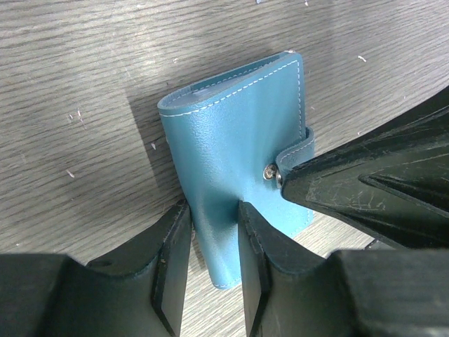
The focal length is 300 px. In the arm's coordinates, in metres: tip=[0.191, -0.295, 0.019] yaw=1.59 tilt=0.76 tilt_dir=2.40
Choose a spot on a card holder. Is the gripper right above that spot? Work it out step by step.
Card holder: pixel (236, 130)
Spot straight below the gripper: (211, 206)
Error right in the picture ≈ 0.004 m
Error up in the picture ≈ 0.040 m
Picture right, in the arm's axes = (cos(yaw), sin(yaw)) = (cos(1.59), sin(1.59)) = (-0.019, 1.000)
Picture up, in the arm's axes = (-sin(yaw), cos(yaw)) = (-1.000, -0.019)
Move = error right × picture right + error up × picture up = 0.004 × (-0.019, 1.000) + 0.040 × (-1.000, -0.019) = (-0.040, 0.003) m
Target = tip + move = (0.191, -0.295) + (-0.040, 0.003) = (0.151, -0.292) m
Distance to move = √((-0.040)² + 0.003²) = 0.040 m
Lined up (within 0.02 m)? 0.040 ≥ 0.02, so no
